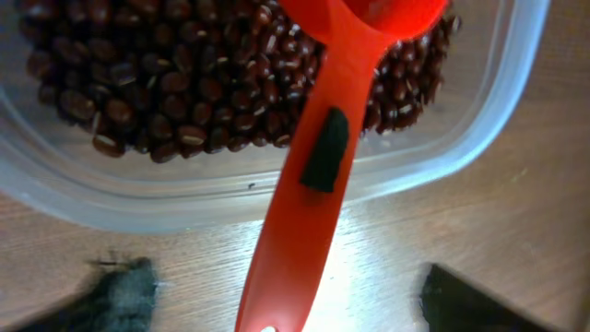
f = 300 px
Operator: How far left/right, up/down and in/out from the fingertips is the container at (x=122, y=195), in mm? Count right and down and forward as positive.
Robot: -38, -37, -14
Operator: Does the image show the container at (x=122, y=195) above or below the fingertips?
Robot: Above.
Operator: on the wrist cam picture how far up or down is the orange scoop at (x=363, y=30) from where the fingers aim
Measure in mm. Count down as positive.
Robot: -71
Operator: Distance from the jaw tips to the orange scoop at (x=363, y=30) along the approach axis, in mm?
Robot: 6
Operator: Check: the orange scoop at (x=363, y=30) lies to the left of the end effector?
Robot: No.
